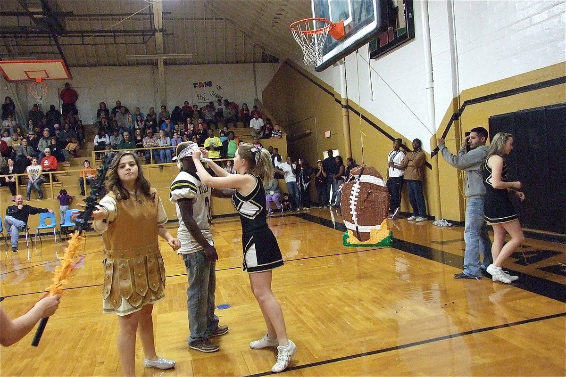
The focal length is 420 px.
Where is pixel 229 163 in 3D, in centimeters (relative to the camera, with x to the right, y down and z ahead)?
(-149, -69, 1177)

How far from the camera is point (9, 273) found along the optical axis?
6.38m

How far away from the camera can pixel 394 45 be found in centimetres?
899

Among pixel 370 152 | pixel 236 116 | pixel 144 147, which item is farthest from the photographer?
pixel 236 116

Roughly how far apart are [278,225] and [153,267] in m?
6.81

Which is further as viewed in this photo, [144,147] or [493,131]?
[144,147]

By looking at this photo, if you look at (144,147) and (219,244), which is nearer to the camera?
(219,244)

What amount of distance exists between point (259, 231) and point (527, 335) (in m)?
1.97

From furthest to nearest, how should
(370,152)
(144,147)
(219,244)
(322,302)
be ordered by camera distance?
1. (144,147)
2. (370,152)
3. (219,244)
4. (322,302)

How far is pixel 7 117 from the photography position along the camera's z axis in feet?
48.7

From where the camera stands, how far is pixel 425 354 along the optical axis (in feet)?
8.96

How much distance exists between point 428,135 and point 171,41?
11440 millimetres

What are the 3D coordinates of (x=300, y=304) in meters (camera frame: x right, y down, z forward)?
(0.16, 1.08, 3.90)

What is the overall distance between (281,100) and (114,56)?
6825 millimetres

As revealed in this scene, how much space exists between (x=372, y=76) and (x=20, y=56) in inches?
505

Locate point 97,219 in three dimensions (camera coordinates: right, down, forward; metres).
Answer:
(-1.01, 0.17, 2.29)

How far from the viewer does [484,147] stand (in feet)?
13.9

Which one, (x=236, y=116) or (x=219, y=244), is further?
(x=236, y=116)

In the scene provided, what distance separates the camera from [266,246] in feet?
9.06

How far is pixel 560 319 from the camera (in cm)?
309

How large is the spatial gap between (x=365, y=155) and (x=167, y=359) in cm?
883

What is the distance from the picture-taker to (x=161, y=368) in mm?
2793

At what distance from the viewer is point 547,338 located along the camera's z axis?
2822 millimetres
